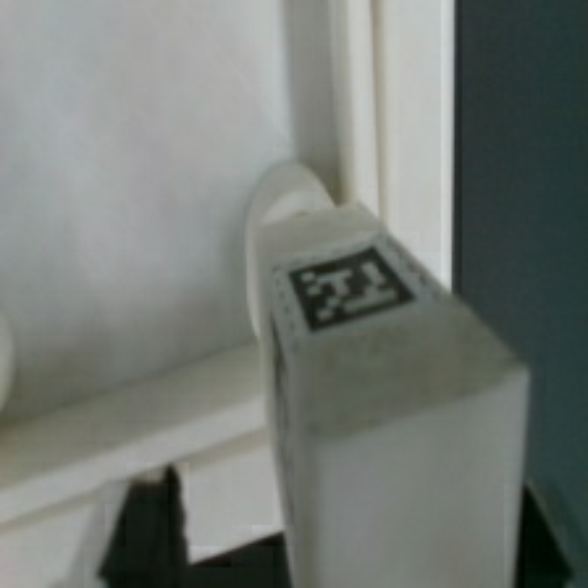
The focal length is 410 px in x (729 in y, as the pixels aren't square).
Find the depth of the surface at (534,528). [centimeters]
About 7 centimetres.

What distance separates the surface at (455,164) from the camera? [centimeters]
That's 16 centimetres.

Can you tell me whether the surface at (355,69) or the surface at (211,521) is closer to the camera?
It looks like the surface at (355,69) is nearer.

